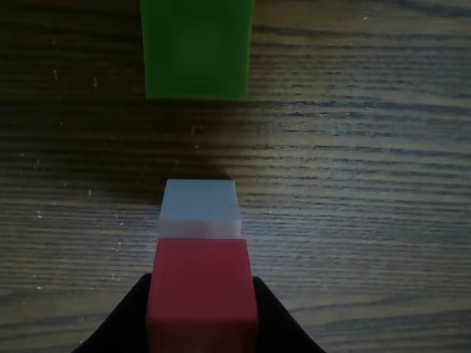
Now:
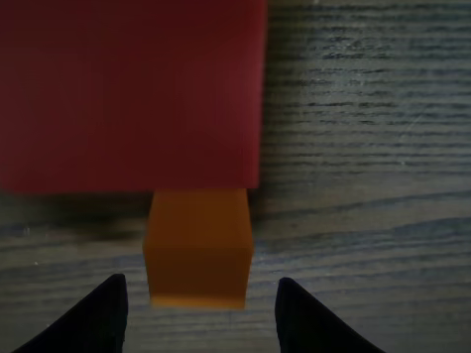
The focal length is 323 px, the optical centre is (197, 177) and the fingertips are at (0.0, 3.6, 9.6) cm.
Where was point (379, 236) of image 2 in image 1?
[317, 329]
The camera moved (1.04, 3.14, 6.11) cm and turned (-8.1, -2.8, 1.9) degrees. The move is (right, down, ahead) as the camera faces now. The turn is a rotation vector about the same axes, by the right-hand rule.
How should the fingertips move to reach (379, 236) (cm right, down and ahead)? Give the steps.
Same point in image 1: (317, 329)
Lens distortion: small
With the camera's turn undone = (317, 329) rotated by (8.1, 2.8, -1.9) degrees = (332, 275)
Parallax in x = 332 - 379 = -47 px
Pixels from centre = 332 - 197 = 135 px
Depth = (focal length * move right - pixels from centre * move ahead) / parallax = (323 * 1.04 - 135 * 6.11) / (-47) = (335.92 - 824.85) / (-47) = -488.93 / (-47) = 10.4 cm
Right of the camera = (x - centre x) * depth / focal length = (379 - 197) * 10.4 / 323 = 5.9 cm
Down from the camera = (y - centre y) * depth / focal length = (236 - 177) * 10.4 / 323 = 1.9 cm
From the fingertips = (right, down, depth) - fingertips = (5.9, 1.9, 10.4) - (0.0, 3.6, 9.6) = (5.9, -1.7, 0.8) cm
Between the fingers? no
